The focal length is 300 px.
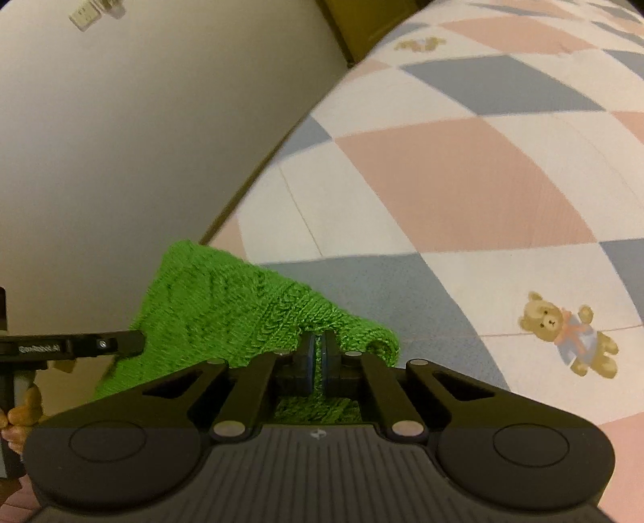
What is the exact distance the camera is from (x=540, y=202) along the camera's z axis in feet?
0.53

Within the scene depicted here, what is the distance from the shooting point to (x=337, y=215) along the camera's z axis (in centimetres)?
22.1

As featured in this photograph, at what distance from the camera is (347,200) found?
0.734 feet

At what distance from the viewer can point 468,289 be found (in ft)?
0.54

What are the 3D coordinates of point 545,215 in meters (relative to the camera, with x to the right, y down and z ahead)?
(0.152, -0.040, 0.158)

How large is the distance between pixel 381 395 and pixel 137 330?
22.7 cm

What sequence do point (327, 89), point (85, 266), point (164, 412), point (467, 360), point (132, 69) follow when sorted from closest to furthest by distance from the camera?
1. point (164, 412)
2. point (467, 360)
3. point (132, 69)
4. point (85, 266)
5. point (327, 89)

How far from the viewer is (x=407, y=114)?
23.4 centimetres

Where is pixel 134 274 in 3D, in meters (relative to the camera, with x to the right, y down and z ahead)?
(-0.701, -0.001, 0.990)

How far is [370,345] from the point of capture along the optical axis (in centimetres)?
12.5

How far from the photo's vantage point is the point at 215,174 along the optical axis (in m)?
1.11

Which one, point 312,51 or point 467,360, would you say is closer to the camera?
point 467,360

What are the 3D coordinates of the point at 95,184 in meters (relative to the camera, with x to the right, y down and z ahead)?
(-0.728, -0.293, 0.750)

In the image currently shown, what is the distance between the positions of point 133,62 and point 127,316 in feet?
3.09

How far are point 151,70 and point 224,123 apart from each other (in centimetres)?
38.1

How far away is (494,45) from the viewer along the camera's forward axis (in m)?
0.23

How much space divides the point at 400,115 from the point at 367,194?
0.305 feet

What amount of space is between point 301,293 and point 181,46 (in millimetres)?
1095

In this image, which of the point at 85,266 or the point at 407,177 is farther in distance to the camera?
the point at 85,266

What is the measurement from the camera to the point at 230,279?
0.19m

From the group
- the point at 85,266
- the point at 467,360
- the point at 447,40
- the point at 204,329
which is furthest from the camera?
the point at 85,266

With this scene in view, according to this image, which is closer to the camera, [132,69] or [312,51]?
[132,69]

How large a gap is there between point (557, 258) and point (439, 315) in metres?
0.09
